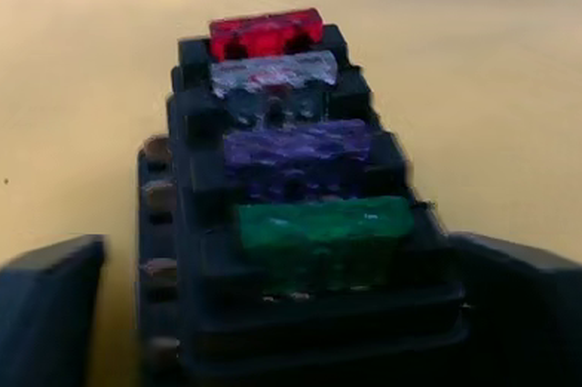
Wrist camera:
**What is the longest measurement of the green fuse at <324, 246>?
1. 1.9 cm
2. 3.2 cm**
1

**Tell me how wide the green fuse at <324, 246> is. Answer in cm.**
1.1 cm.

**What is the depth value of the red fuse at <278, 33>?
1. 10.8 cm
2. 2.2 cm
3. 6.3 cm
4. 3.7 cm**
1

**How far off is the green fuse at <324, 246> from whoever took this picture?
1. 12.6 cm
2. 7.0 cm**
2

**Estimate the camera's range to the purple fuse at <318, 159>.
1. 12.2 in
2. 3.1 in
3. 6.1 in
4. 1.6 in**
2

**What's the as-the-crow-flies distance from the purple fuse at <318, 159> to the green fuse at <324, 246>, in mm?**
14 mm.

